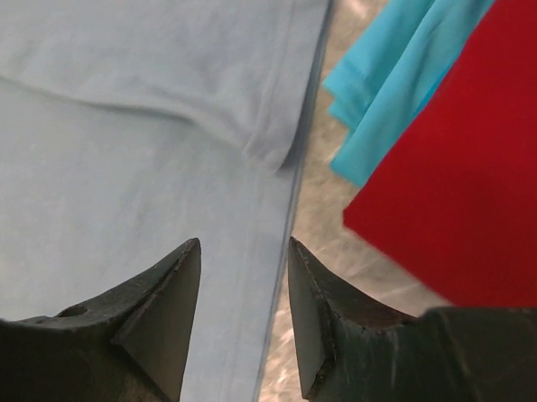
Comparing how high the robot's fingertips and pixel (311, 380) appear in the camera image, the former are higher.
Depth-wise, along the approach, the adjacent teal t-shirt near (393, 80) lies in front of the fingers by 7.7 centimetres.
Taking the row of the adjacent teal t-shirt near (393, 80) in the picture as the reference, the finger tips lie below it.
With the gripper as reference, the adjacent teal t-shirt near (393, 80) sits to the right.
